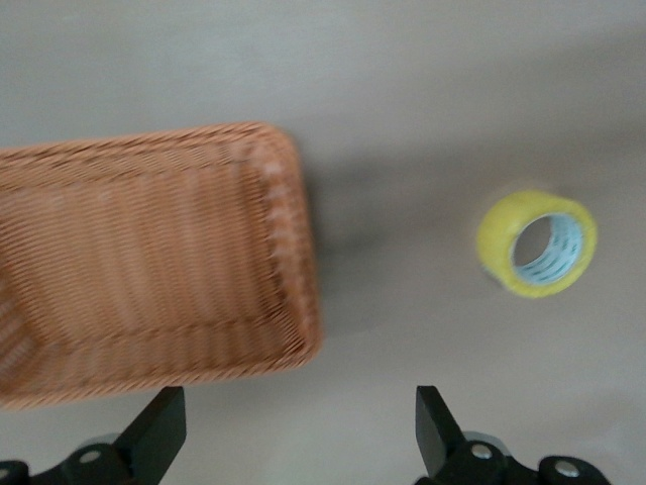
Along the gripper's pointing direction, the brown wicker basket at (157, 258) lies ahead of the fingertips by 25.0 cm.
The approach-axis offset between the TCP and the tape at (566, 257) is 26.4 cm.
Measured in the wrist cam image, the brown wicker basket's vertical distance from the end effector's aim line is 2.9 cm up.
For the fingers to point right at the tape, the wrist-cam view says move up.
